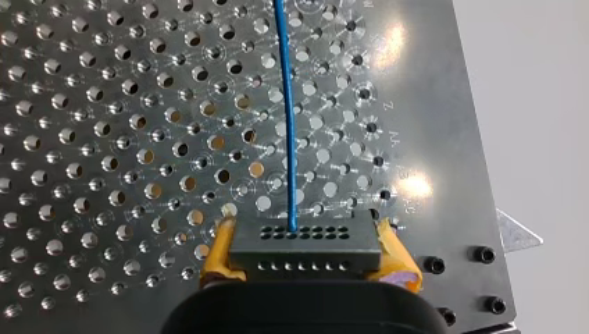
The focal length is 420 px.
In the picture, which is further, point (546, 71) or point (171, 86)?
point (546, 71)

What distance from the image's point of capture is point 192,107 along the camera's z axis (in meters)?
0.24

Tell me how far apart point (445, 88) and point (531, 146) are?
0.07 m

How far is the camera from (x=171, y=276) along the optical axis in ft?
0.78

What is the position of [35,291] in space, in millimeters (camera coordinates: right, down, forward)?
(-147, 63, 236)

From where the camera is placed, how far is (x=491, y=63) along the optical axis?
25.9 centimetres

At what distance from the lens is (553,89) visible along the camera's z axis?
0.26 meters

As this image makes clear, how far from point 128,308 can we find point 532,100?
0.892 feet

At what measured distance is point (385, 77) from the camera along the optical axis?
244 millimetres

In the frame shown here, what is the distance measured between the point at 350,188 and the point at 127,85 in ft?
0.46

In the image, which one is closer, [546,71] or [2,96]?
[2,96]

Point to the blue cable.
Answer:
[291, 141]

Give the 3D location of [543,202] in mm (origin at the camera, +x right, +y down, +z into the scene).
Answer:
(155, 15, 264)

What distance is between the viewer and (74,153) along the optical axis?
0.777 feet

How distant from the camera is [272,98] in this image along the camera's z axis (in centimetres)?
24.2

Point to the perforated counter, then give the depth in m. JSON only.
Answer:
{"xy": [104, 139], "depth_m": 0.237}

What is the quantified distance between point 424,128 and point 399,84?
3.0 cm

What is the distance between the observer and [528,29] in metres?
0.26

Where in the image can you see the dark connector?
(306, 249)
